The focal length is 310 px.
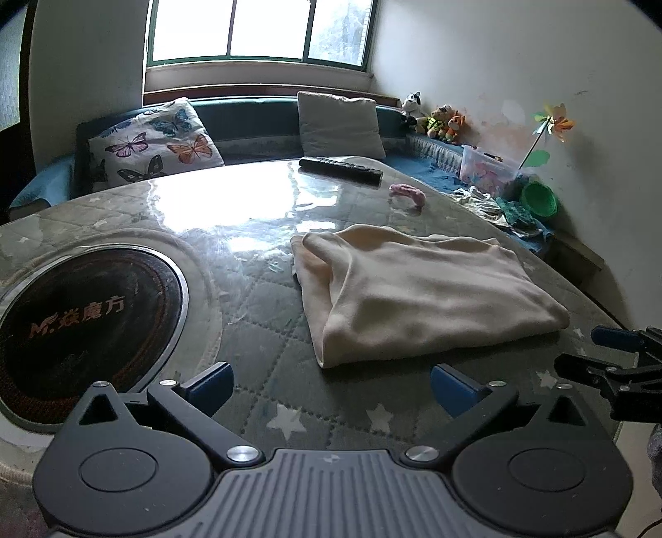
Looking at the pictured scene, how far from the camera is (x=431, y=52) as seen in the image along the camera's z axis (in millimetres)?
1865

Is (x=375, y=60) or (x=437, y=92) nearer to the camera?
(x=437, y=92)

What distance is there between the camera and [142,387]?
0.591ft

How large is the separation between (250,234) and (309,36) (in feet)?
9.376

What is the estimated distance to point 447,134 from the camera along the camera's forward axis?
6.415 ft

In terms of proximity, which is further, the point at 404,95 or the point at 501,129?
the point at 404,95

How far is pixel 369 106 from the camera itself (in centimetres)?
184.3

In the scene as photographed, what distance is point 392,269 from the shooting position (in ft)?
0.918

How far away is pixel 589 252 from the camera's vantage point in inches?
52.22

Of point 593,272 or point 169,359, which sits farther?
point 593,272

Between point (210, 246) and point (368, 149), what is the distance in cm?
189.1

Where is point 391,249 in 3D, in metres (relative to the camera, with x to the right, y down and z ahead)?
(0.058, -0.042, 0.304)

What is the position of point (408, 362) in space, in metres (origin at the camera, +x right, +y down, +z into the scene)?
(0.059, 0.055, 0.231)

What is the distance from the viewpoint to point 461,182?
1758 millimetres

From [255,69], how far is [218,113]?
92.6cm

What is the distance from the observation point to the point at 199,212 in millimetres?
383

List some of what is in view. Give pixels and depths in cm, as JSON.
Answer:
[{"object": "round black inset cooktop", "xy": [83, 327], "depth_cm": 20.7}, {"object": "folded cream knit garment", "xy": [418, 290], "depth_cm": 26.1}, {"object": "butterfly-print cushion", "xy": [155, 147], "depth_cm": 118.3}]

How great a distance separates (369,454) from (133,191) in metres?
0.548
